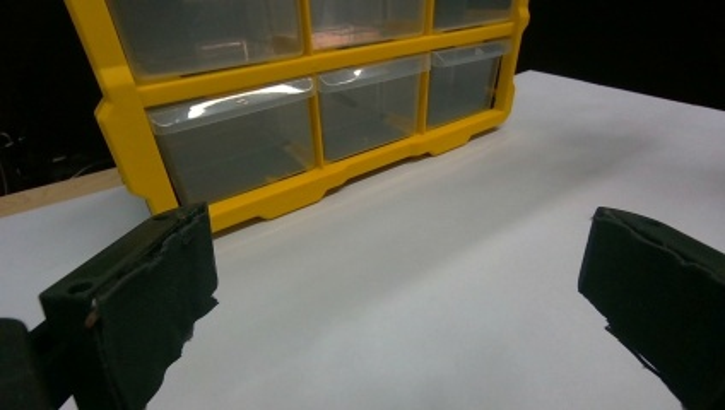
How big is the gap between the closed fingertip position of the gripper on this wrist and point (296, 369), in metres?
0.126

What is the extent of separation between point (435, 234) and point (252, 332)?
15.1 centimetres

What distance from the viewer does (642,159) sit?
385 millimetres

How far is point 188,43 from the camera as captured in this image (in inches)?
9.04

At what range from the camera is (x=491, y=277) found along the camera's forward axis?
0.251 m

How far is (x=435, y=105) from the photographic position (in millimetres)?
383

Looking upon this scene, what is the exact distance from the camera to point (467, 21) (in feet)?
1.163

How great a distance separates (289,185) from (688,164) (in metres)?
0.396

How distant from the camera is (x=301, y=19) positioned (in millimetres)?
263

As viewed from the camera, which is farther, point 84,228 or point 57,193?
point 57,193

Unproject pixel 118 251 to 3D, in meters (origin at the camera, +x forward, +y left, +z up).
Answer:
(0.069, 0.045, -0.009)

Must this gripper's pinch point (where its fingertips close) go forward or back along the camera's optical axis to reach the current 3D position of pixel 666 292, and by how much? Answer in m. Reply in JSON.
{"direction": "back", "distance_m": 0.048}

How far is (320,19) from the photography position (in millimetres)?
273

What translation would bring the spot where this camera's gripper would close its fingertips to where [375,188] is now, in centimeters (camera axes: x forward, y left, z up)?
(23.5, -0.2, 2.3)

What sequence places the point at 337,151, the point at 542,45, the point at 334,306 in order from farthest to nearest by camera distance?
the point at 542,45 > the point at 337,151 > the point at 334,306

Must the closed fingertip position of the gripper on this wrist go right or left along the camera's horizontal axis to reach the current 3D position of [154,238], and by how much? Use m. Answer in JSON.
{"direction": "left", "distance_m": 0.051}

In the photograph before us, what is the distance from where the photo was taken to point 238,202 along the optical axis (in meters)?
0.292

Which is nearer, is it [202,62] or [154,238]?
[154,238]

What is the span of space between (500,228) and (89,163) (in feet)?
7.041

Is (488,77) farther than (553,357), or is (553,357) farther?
(488,77)

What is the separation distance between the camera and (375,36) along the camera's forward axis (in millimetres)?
305

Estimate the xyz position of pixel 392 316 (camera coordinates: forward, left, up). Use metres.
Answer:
(0.226, -0.018, -0.068)

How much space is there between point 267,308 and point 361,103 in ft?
0.630

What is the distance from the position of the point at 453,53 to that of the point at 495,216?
6.36 inches

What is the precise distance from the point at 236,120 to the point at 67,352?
235mm

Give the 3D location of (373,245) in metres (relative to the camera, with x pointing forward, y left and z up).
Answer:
(0.282, -0.008, -0.030)

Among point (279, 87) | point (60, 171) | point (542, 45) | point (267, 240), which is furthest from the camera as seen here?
point (60, 171)
